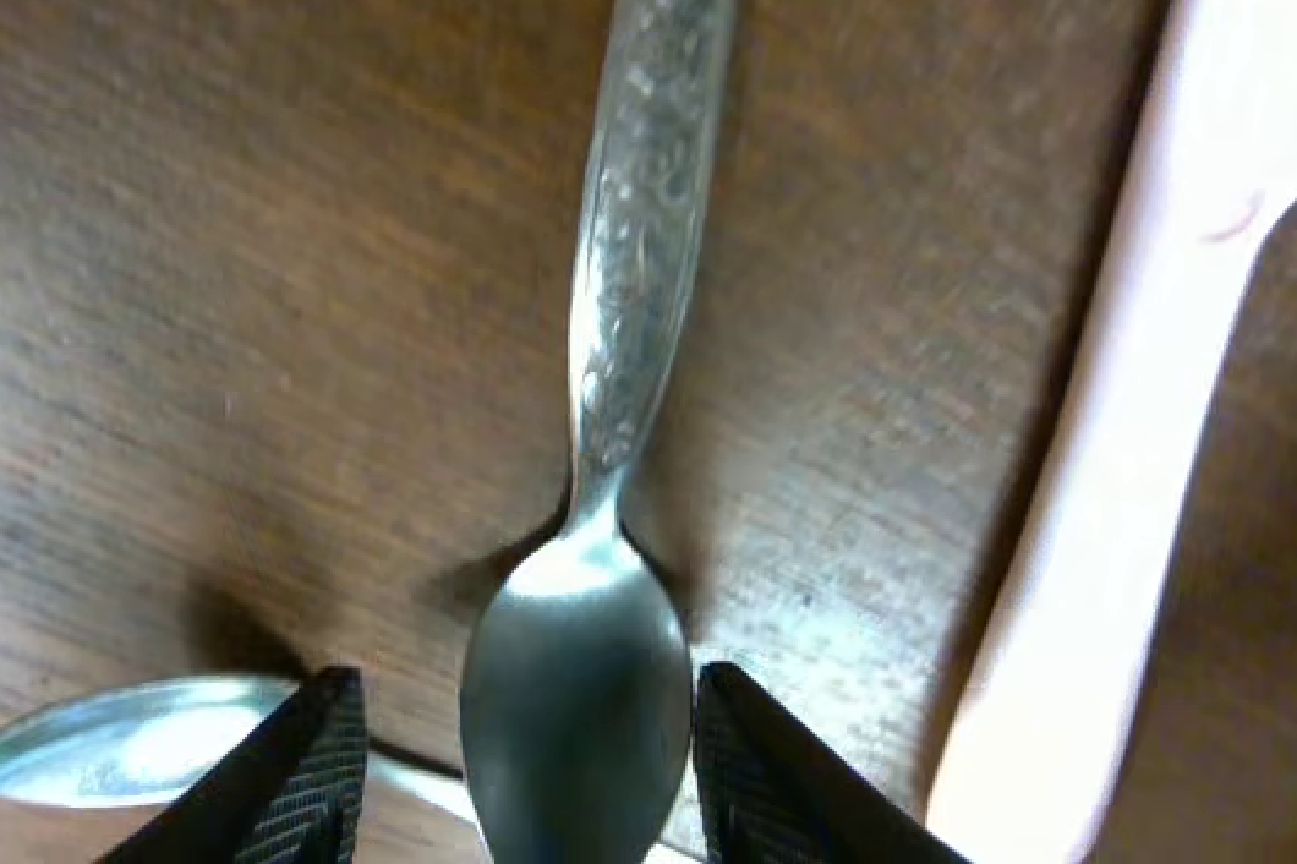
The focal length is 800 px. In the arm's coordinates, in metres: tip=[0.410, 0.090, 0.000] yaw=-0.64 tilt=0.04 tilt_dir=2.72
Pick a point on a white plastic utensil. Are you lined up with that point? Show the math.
White plastic utensil: at (1222, 170)
Where the gripper would land: (530, 692)
Offset right in the image ≈ 0.062 m
Offset up in the image ≈ 0.062 m
Image right, in the arm's axes = (cos(yaw), sin(yaw)) = (cos(-0.64), sin(-0.64)) = (0.802, -0.597)
Image up, in the arm's axes = (-sin(yaw), cos(yaw)) = (0.597, 0.802)
Move = offset right × image right + offset up × image up = 0.062 × (0.802, -0.597) + 0.062 × (0.597, 0.802) = (0.087, 0.013) m
New position = tip + move = (0.410, 0.090) + (0.087, 0.013) = (0.497, 0.103) m
Length of the move = √(0.087² + 0.013²) = 0.088 m
Lined up (within 0.02 m)? 0.088 ≥ 0.02, so no
